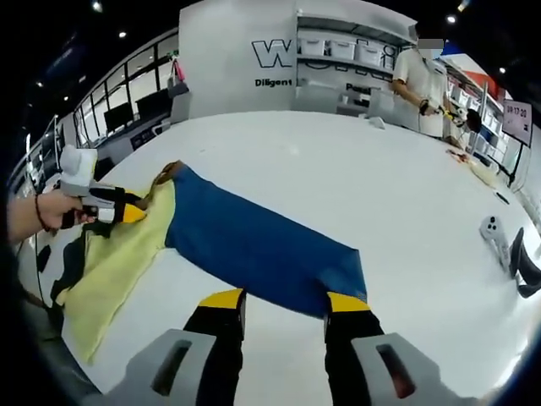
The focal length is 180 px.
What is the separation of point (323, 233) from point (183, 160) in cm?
41.0

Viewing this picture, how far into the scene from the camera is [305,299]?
0.162 meters

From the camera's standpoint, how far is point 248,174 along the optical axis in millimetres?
342

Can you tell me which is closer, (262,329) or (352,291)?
(262,329)

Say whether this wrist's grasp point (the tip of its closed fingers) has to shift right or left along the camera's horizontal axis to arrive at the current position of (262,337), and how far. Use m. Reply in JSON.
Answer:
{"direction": "left", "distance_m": 0.028}

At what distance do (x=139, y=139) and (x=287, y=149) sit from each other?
7.068ft

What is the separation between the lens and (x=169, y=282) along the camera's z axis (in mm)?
169

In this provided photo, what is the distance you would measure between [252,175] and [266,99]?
7.882 ft

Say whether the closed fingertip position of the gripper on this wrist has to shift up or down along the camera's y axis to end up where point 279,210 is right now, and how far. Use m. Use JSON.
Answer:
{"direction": "up", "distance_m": 0.058}

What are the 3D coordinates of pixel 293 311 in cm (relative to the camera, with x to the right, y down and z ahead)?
(1.2, 9.6, 15.3)

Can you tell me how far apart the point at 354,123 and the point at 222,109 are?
2242 millimetres

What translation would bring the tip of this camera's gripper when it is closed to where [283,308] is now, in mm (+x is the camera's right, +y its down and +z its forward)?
(-9, 38, 28)

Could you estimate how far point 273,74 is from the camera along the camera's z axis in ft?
6.338

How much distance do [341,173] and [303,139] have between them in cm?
20.5

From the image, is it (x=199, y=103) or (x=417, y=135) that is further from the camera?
(x=199, y=103)

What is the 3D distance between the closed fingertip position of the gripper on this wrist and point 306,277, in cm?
5.5

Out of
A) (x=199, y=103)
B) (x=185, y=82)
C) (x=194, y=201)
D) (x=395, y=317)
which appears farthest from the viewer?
(x=199, y=103)

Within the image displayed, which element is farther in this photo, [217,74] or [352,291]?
[217,74]

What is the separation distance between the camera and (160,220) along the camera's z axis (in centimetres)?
23.6

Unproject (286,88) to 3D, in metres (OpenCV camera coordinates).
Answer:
(0.073, -1.726, 2.065)

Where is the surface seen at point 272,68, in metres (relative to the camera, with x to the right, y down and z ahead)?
(-0.114, -1.984, 1.874)

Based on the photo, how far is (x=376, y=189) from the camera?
0.992 feet

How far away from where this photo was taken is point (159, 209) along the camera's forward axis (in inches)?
10.12

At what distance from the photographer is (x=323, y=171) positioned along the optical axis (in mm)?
349

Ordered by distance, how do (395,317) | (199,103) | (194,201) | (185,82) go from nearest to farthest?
(395,317)
(194,201)
(185,82)
(199,103)

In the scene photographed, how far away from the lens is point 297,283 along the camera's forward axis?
17.4cm

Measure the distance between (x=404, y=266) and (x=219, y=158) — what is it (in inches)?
16.99
